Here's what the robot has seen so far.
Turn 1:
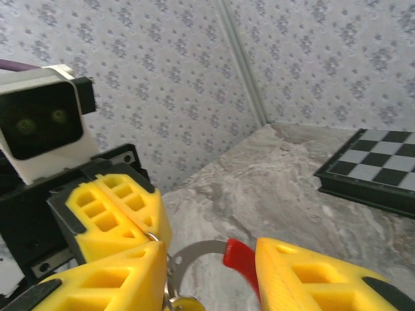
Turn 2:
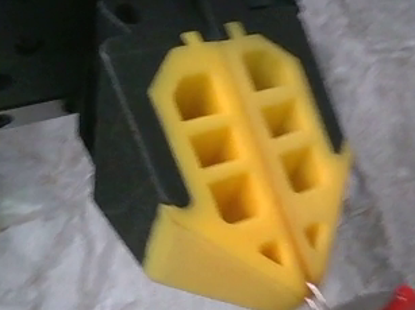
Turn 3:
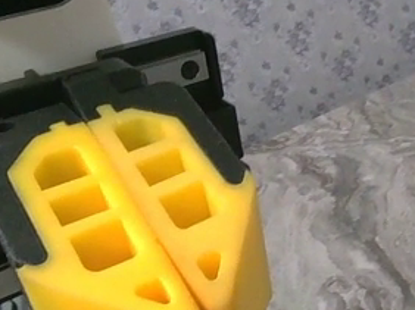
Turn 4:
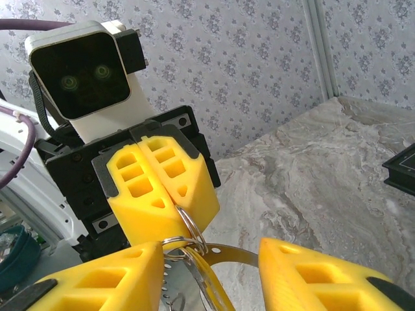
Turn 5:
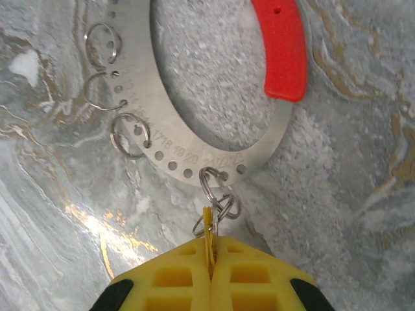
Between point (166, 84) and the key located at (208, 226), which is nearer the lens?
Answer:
The key located at (208, 226) sits closer.
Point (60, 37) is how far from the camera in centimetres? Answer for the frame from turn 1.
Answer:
The depth is 62.8 centimeters.
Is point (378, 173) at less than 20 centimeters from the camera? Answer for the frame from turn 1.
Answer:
no
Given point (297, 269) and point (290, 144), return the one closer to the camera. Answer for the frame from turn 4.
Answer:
Point (297, 269) is closer.
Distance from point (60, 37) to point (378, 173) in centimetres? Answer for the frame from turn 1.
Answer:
I'd say 76.3 centimeters.
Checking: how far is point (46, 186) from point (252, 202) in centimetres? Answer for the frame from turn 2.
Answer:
About 42.9 centimeters apart.
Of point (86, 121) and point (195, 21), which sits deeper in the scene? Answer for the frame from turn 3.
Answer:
Point (195, 21) is the farther one.
